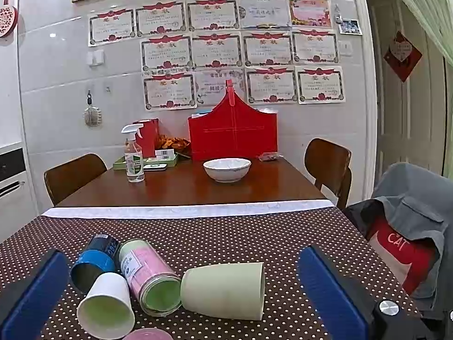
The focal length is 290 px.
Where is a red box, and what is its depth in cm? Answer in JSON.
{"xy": [234, 131], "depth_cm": 130.9}
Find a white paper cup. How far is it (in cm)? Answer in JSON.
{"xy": [105, 315], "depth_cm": 33.9}
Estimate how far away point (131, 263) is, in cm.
41.1
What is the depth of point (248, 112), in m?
1.277
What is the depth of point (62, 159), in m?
1.667
